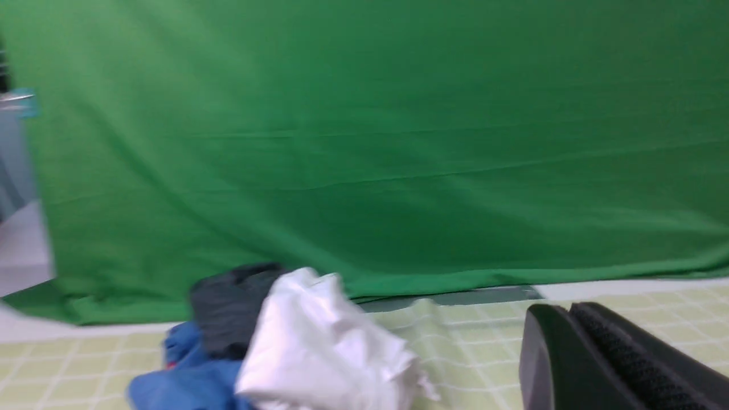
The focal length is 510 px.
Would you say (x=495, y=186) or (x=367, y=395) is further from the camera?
(x=495, y=186)

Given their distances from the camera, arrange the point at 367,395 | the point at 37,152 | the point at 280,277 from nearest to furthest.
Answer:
the point at 367,395, the point at 280,277, the point at 37,152

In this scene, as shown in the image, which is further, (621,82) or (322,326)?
(621,82)

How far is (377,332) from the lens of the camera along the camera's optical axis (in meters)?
0.463

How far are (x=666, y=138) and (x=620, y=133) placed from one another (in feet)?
0.222

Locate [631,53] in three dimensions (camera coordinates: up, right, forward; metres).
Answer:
(0.197, 0.332, 0.647)

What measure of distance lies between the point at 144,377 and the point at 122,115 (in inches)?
12.47

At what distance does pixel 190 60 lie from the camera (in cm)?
58.7

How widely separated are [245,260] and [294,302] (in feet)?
0.794

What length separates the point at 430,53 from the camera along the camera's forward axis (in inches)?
24.21

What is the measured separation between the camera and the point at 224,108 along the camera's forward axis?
1.990ft

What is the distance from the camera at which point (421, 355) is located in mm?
551

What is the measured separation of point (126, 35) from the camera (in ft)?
1.864

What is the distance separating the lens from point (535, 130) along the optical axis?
65.9cm

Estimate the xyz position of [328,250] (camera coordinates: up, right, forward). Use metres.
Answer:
(-0.052, -0.049, 0.676)

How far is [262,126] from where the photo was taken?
618 mm

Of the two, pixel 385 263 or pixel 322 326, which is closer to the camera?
pixel 322 326

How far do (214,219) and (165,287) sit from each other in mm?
114

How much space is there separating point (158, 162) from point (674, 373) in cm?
61.4

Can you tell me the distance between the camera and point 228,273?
1.743 ft

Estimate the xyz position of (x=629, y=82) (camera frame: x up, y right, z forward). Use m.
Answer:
(0.164, 0.335, 0.658)

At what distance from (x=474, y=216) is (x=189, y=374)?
415mm

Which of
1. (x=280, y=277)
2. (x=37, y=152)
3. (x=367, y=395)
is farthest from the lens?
(x=37, y=152)
